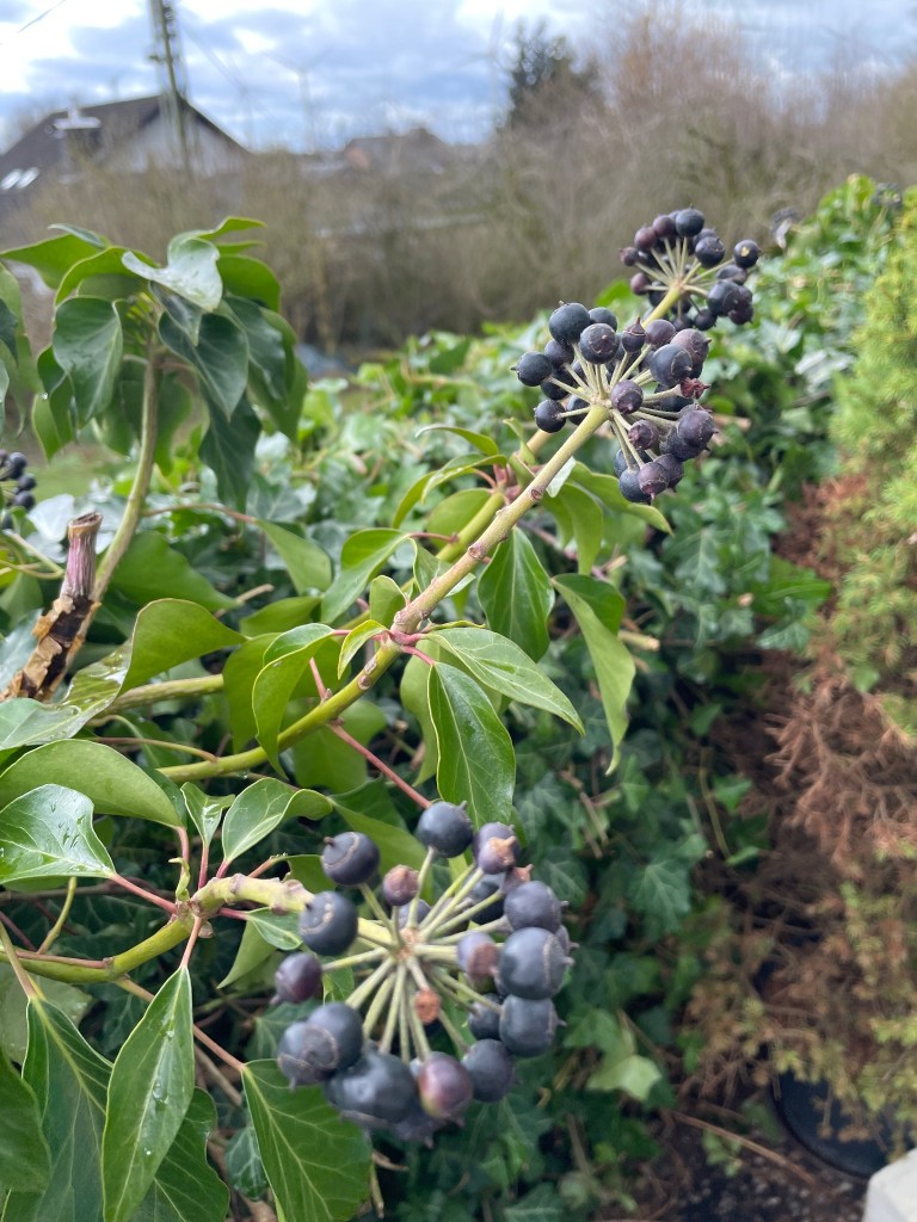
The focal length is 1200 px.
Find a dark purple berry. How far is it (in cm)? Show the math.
Position in the image: (373, 1090)
Edges: (325, 1093), (416, 1087)
Apparent size = √((416 - 325)² + (1093 - 1087)²) = 91 px
Real size ≈ 1.1 cm
Distance = focal length × real size / apparent size = 1200 × 1.1 / 91 = 14.5 cm
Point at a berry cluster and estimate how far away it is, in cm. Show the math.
Position in the image: (425, 977)
Edges: (350, 1117), (509, 826)
Apparent size = √((509 - 350)² + (1117 - 826)²) = 332 px
Real size ≈ 4.2 cm
Distance = focal length × real size / apparent size = 1200 × 4.2 / 332 = 15.2 cm
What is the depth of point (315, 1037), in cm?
14.4
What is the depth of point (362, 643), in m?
0.198
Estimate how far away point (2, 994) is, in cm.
20.5
